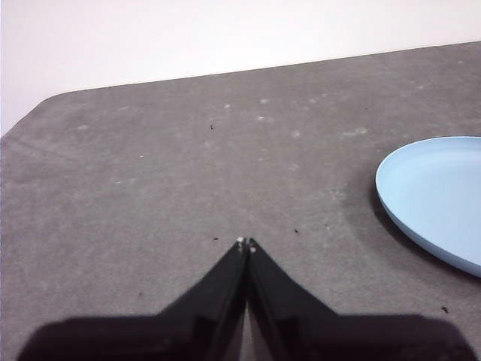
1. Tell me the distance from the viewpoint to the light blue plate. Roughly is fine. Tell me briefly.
Depth: 0.33 m.
